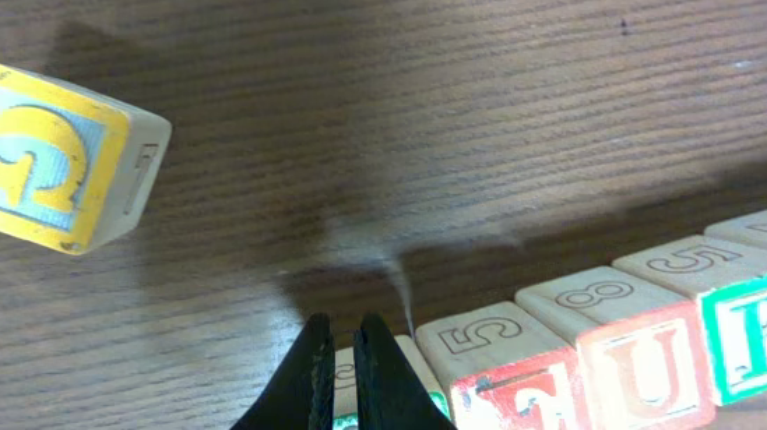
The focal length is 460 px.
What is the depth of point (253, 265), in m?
0.121
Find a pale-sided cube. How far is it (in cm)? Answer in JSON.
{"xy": [53, 150], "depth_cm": 8.6}
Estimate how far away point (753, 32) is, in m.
0.131
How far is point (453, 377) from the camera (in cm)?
9.9
